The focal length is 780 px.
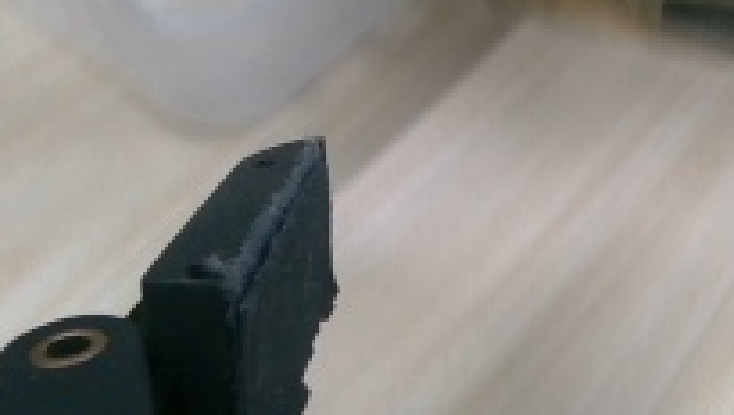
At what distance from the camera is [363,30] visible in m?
0.222

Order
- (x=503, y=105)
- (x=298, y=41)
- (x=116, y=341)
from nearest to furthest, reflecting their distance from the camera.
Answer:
(x=116, y=341), (x=298, y=41), (x=503, y=105)

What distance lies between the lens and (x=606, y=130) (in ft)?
0.699

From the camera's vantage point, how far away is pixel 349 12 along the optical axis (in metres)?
0.207

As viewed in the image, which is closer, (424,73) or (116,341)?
(116,341)

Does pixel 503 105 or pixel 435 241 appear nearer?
pixel 435 241

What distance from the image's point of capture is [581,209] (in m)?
0.200

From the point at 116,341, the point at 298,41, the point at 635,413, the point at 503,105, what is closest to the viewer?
the point at 116,341

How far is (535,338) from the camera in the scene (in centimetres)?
18.3

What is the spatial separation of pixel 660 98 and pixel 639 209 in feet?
0.133

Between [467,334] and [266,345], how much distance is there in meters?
0.112

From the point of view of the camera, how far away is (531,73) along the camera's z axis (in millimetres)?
224

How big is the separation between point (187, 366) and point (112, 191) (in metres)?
0.143

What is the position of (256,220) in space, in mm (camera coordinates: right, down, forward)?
(-11, 1, 80)

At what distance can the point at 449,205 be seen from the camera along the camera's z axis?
20.2 centimetres

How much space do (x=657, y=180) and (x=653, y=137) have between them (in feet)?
0.048

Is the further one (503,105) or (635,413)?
(503,105)

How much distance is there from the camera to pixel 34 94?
22.2 cm

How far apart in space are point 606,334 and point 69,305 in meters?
0.124

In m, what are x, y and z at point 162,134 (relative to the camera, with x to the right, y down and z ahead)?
(-0.053, -0.020, 0.215)

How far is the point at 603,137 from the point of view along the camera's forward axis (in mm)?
212

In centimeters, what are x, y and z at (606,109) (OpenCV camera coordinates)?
(7.0, -2.8, 21.7)

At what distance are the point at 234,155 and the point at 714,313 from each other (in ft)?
0.423
